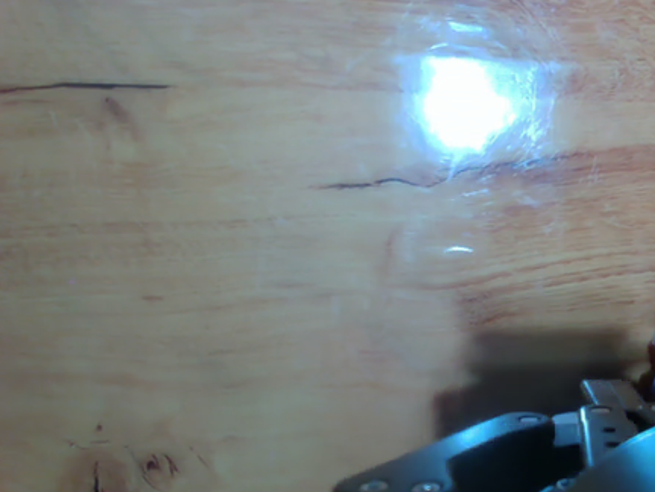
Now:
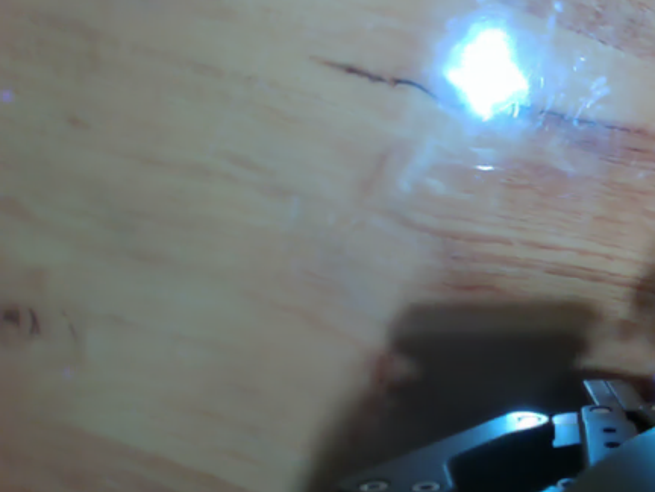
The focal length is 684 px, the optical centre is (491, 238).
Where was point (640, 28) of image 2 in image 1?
[549, 76]
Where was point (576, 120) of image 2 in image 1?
[526, 163]
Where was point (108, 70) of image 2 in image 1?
[162, 251]
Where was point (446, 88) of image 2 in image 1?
[418, 174]
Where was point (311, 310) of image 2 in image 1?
[375, 378]
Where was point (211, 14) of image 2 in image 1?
[224, 182]
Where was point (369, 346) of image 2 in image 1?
[428, 390]
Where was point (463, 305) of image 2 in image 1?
[489, 334]
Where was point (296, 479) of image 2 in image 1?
out of view
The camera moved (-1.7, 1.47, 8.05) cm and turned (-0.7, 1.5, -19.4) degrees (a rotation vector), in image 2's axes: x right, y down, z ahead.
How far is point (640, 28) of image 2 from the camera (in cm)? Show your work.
In image 1: (549, 76)
Lens distortion: small
Without the rotation = (549, 76) rotated by (0.7, -1.5, 19.4) degrees = (583, 93)
Parallax in y = 93 - 28 = 65 px
Pixels from centre = 93 - 238 = -145 px
Depth = (focal length * move down - pixels from centre * move ahead) / parallax = (684 * 1.47 - (-145) * 8.05) / 65 = (1005.48 - (-1167.25)) / 65 = 2172.73 / 65 = 33.4 cm
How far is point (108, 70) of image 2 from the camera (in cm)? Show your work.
In image 1: (162, 251)
Lens distortion: small
Without the rotation = (162, 251) rotated by (0.7, -1.5, 19.4) degrees = (156, 128)
Parallax in y = 128 - 70 = 58 px
Pixels from centre = 128 - 238 = -110 px
Depth = (focal length * move down - pixels from centre * move ahead) / parallax = (684 * 1.47 - (-110) * 8.05) / 58 = (1005.48 - (-885.5)) / 58 = 1890.98 / 58 = 32.6 cm
